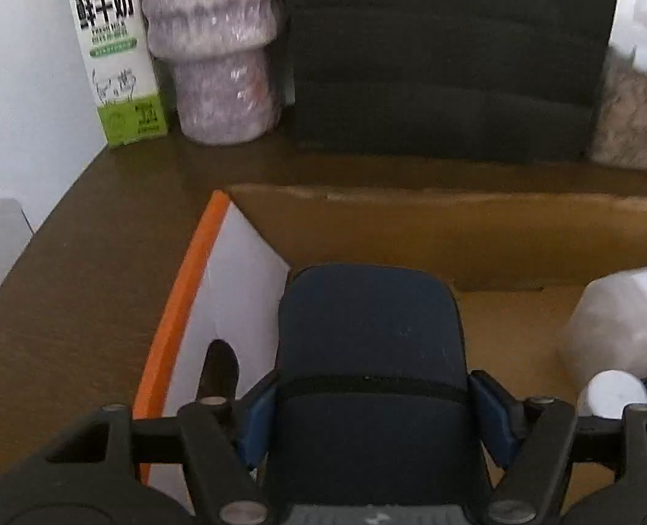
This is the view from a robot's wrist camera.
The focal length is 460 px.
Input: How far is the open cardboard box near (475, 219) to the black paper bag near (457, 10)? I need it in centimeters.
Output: 17.9 centimeters
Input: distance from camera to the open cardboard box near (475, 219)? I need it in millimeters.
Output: 239 millimeters
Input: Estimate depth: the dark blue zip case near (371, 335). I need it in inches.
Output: 5.6 inches
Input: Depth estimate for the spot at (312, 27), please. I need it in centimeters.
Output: 33.0 centimeters
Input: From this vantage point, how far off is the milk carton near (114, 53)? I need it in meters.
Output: 0.376 meters
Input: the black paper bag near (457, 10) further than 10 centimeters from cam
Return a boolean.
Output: true
